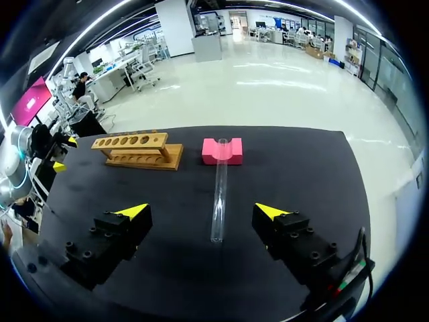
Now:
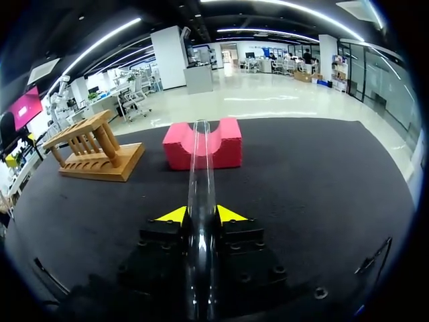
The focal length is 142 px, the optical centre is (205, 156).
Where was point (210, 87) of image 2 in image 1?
[218, 56]
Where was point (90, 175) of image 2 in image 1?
[146, 167]
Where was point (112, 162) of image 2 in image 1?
[167, 159]
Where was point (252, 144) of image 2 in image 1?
[250, 149]
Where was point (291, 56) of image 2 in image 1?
[304, 30]
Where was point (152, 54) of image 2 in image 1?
[157, 21]
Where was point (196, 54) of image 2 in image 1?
[204, 21]
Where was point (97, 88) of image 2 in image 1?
[101, 60]
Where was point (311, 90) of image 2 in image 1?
[322, 68]
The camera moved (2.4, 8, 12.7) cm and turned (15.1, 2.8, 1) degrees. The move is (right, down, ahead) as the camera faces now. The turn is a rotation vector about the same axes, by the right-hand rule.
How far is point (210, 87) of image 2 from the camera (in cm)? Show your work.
Match in image 1: (218, 56)
Lens distortion: too large to triangulate
Estimated depth ≈ 347.6 cm
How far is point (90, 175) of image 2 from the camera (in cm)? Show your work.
Match in image 1: (146, 167)
Lens distortion: too large to triangulate
Estimated depth ≈ 16.7 cm
